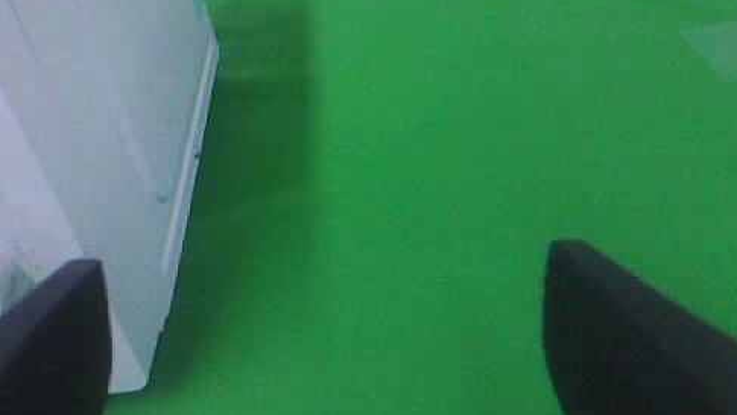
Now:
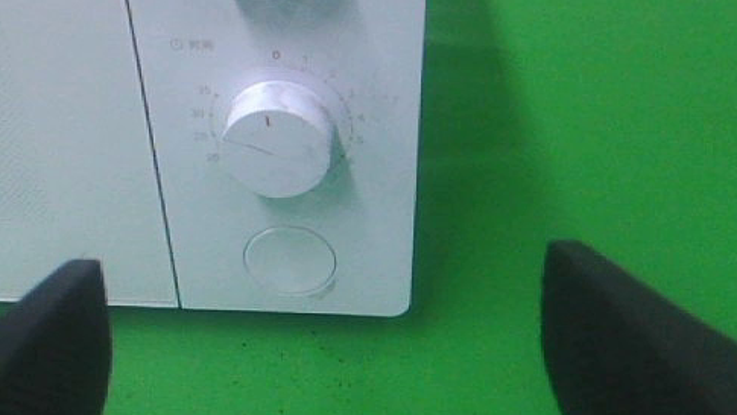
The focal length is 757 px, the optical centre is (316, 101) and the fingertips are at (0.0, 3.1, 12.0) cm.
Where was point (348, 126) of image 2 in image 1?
[23, 259]
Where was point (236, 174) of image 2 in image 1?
out of view
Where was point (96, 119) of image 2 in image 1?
out of view
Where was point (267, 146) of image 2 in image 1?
out of view
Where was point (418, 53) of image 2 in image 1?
[51, 196]
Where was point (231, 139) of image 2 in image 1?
out of view
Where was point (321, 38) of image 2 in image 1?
out of view
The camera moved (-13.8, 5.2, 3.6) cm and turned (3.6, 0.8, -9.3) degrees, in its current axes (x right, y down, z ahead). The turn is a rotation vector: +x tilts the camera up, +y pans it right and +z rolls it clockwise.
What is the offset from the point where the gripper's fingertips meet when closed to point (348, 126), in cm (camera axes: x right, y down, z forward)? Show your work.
Match in image 1: (23, 259)
Lens distortion: small
Without the rotation = (23, 259) rotated by (-3.6, -0.8, 9.3) degrees = (-19, 259)
Shift in x = -19 - 348 = -367 px
Pixels from centre = -19 - 316 = -335 px
Depth = (focal length * move right - pixels from centre * move ahead) / shift = (757 * (-13.8) - (-335) * 3.6) / (-367) = (-10446.6 - (-1206)) / (-367) = -9240.6 / (-367) = 25.2 cm
Right of the camera = (x - centre x) * depth / focal length = (348 - 316) * 25.2 / 757 = 1.1 cm
Down from the camera = (y - centre y) * depth / focal length = (126 - 101) * 25.2 / 757 = 0.8 cm
Offset = (right, down, depth) - fingertips = (1.1, 0.8, 25.2) - (0.0, 3.1, 12.0) = (1.1, -2.3, 13.2) cm
Between the fingers? no
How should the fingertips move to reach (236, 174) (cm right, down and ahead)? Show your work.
Match in image 1: out of view, so can't triangulate
Depth ~ 24.9 cm
Right of the camera = (x - centre x) * depth / focal length = (236 - 316) * 24.9 / 757 = -2.6 cm
Down from the camera = (y - centre y) * depth / focal length = (174 - 101) * 24.9 / 757 = 2.4 cm
Offset = (right, down, depth) - fingertips = (-2.6, 2.4, 24.9) - (0.0, 3.1, 12.0) = (-2.6, -0.7, 12.9) cm
Between the fingers? no
